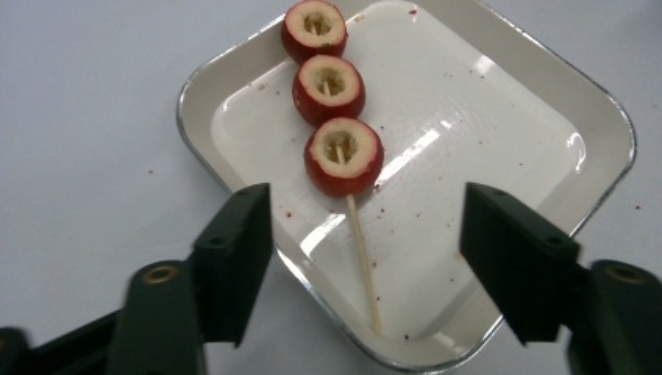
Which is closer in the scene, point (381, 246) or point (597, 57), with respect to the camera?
point (381, 246)

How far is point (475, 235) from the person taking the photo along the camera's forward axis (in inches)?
3.50

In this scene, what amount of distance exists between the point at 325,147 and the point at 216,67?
0.206 ft

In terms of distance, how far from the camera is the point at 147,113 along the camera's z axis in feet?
0.514

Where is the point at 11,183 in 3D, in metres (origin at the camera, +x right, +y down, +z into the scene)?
(-0.135, -0.002, 0.142)

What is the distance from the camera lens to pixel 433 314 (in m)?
0.125

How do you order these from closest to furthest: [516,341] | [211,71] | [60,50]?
[516,341] < [211,71] < [60,50]

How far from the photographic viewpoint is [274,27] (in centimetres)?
15.4

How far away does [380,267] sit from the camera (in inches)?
5.14

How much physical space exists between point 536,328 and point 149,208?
0.454 ft

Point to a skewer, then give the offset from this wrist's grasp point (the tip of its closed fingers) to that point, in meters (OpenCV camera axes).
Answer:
[363,257], offset (0.003, 0.019, 0.018)

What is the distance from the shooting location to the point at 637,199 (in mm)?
149

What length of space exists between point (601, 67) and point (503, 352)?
156 mm

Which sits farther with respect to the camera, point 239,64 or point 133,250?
point 239,64

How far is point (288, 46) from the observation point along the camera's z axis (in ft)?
0.493

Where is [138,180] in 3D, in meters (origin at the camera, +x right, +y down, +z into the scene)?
(-0.083, -0.003, 0.144)

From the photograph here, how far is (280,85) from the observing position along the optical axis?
161 millimetres

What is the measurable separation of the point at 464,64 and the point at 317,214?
108mm

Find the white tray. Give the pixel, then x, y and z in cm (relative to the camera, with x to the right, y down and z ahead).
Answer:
[501,117], at (8.0, -3.3, 15.9)
